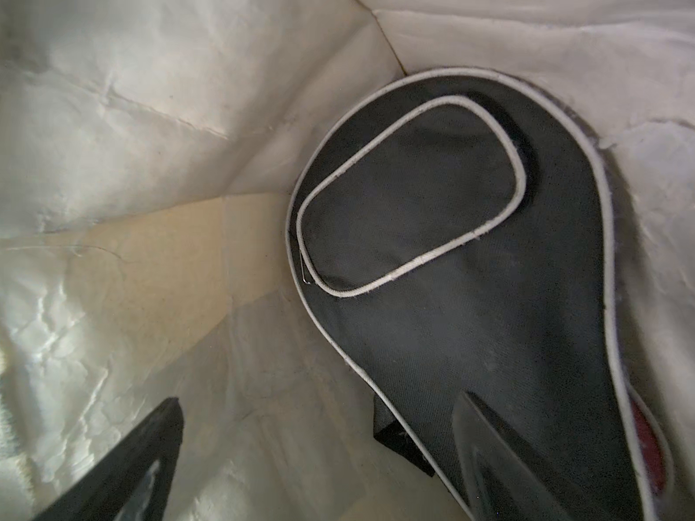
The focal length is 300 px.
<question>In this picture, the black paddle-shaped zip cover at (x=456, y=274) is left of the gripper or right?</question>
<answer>The answer is right.</answer>
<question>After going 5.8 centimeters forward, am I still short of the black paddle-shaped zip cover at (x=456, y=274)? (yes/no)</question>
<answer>Yes</answer>
